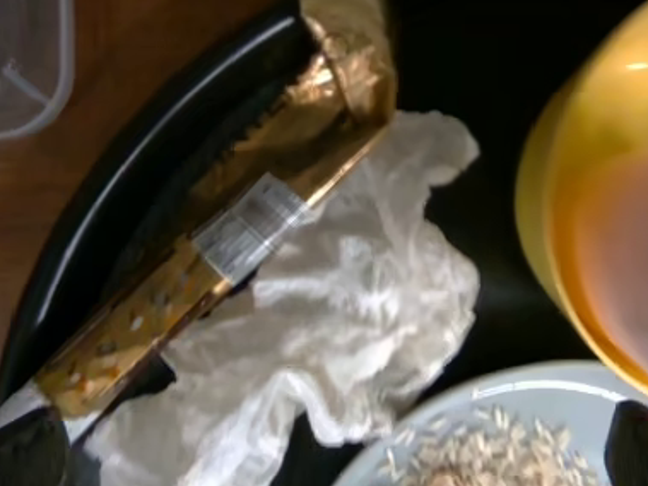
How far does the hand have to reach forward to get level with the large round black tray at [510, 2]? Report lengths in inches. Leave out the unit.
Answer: 4.9
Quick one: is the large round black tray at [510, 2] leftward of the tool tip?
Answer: no
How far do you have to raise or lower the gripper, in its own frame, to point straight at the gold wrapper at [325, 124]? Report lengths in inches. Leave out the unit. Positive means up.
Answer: 1.2
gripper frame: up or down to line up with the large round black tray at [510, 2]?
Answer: up
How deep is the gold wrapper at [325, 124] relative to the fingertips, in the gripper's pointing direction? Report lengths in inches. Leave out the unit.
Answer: 3.4
